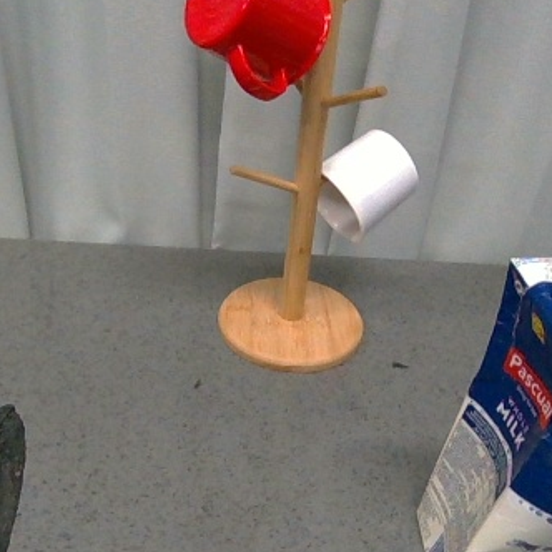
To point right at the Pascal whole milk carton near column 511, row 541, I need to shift 12.7 cm to the right and 19.7 cm down.
